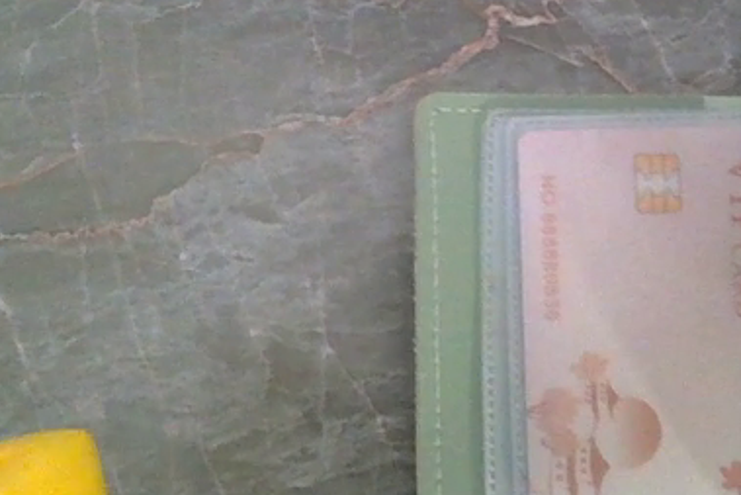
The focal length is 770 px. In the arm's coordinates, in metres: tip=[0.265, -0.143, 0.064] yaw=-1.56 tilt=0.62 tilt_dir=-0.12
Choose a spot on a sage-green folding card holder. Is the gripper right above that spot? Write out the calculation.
Sage-green folding card holder: at (446, 360)
Where the gripper would land: (456, 393)
Gap right in the picture ≈ -0.001 m
Gap up in the picture ≈ 0.005 m
Picture right, in the arm's axes = (cos(yaw), sin(yaw)) = (cos(-1.56), sin(-1.56)) = (0.011, -1.000)
Picture up, in the arm's axes = (-sin(yaw), cos(yaw)) = (1.000, 0.011)
Move = gap right × picture right + gap up × picture up = -0.001 × (0.011, -1.000) + 0.005 × (1.000, 0.011) = (0.005, 0.001) m
Target = tip + move = (0.265, -0.143) + (0.005, 0.001) = (0.270, -0.142) m
Distance to move = √(0.005² + 0.001²) = 0.005 m
Lined up (within 0.02 m)? 0.005 < 0.02, so yes
